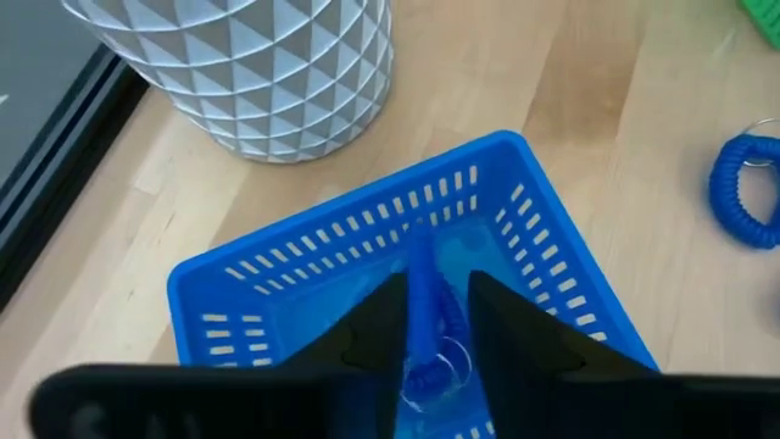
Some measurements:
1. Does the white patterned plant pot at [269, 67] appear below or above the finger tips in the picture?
Above
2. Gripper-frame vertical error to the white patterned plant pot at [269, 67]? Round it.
Up 6cm
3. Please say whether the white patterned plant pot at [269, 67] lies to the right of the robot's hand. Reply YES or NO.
NO
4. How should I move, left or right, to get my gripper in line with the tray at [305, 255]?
Left
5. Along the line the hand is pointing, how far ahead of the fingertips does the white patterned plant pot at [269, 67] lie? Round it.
Roughly 7cm
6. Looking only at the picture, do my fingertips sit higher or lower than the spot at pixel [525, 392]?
Higher
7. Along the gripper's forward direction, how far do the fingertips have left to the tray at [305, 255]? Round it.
Roughly 6cm
